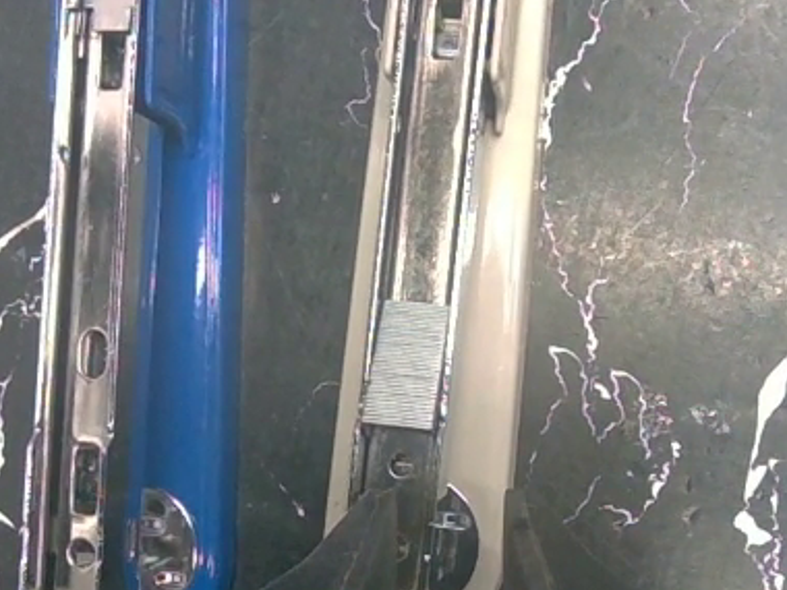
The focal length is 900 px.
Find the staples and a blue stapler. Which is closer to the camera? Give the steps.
Staples: pixel (406, 371), depth ≈ 15.9 cm
Blue stapler: pixel (185, 249), depth ≈ 18.0 cm
Comparison: 15.9 < 18.0
Closer: staples
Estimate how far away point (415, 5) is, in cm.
16.2
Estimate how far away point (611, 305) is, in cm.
18.2
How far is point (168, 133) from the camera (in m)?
0.176
